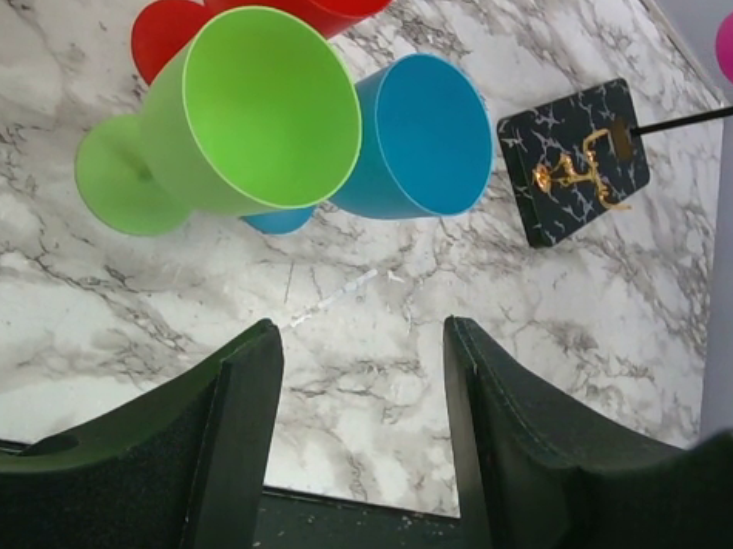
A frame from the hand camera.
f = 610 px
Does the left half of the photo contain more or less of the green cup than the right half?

more

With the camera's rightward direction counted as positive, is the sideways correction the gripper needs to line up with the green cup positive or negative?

negative

